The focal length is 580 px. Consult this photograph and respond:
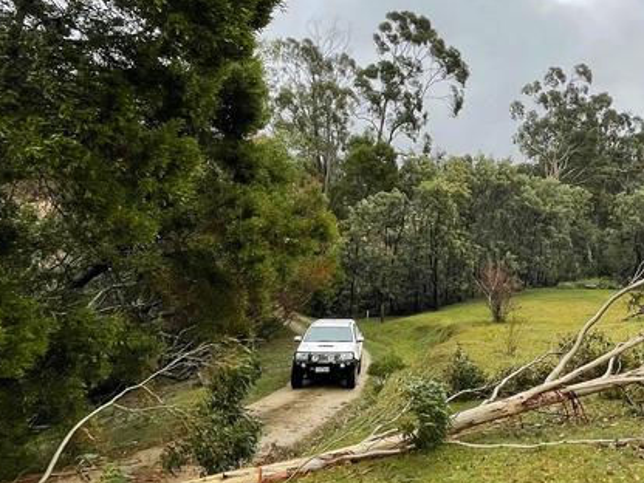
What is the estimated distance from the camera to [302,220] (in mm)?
11843

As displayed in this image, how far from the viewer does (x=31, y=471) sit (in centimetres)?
1071

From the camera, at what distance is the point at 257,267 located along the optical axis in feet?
35.9

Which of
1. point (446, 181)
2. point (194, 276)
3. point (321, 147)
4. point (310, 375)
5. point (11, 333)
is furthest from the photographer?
point (321, 147)

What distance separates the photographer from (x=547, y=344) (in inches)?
556

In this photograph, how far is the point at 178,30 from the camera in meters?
7.37

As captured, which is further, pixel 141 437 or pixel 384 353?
pixel 384 353

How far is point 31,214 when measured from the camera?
9.06 meters

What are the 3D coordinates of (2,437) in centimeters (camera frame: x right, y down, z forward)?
(-370, 243, 936)

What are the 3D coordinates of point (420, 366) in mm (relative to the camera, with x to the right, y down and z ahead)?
(2662, 3137, 14920)

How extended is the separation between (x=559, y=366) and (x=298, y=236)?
5431mm

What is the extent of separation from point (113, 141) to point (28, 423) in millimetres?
4137

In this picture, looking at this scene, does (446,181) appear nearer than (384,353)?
No

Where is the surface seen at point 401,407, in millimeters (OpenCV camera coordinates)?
(1357, 2542, 9211)

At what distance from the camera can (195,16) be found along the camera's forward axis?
7477mm

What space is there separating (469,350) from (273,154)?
7192mm

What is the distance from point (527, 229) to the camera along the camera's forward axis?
98.0ft

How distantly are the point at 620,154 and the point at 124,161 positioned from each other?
41082mm

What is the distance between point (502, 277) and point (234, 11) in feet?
51.0

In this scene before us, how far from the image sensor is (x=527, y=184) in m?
28.6

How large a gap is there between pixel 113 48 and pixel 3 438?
5196 mm

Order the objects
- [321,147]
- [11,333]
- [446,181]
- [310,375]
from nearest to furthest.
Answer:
[11,333] → [310,375] → [446,181] → [321,147]

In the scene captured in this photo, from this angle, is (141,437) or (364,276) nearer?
(141,437)
